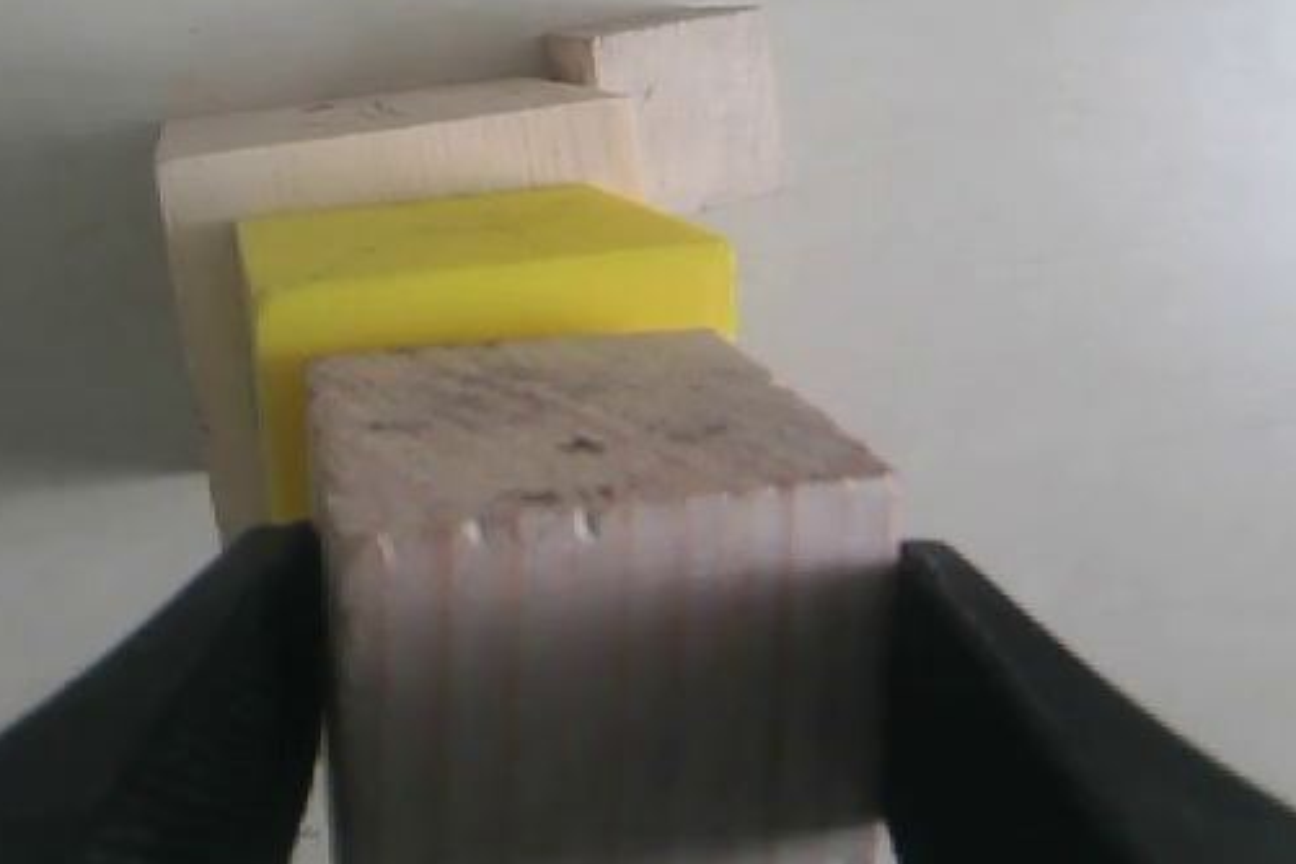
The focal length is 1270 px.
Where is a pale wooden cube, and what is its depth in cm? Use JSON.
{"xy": [611, 554], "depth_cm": 10.5}
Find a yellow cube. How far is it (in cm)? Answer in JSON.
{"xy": [541, 262], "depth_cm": 15.6}
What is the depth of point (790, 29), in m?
0.306
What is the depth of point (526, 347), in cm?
15.1
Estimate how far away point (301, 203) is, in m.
0.202
